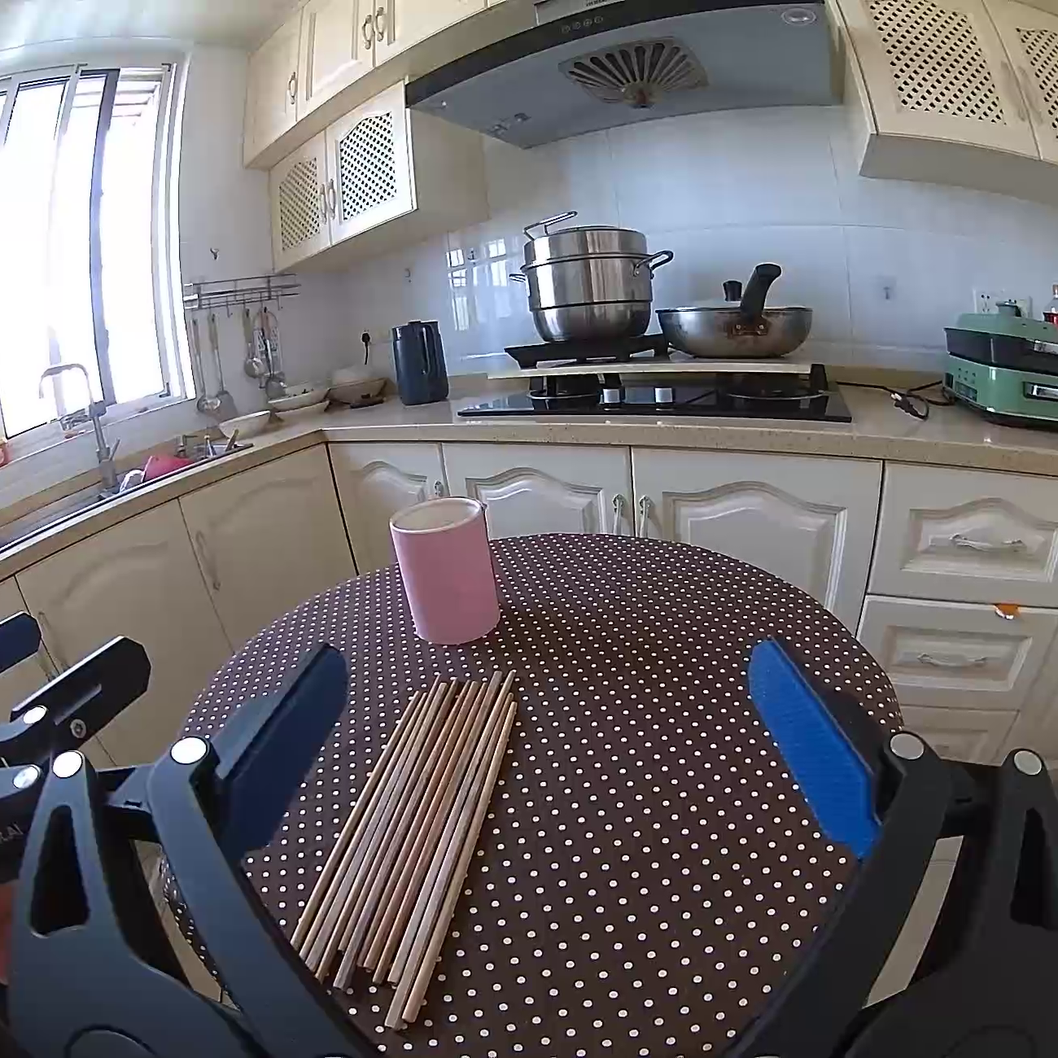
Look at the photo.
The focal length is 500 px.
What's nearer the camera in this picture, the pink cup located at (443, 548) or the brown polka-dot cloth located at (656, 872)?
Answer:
the brown polka-dot cloth
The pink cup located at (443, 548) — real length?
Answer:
around 0.134 meters
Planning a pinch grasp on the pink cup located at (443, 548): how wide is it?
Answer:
around 0.078 meters
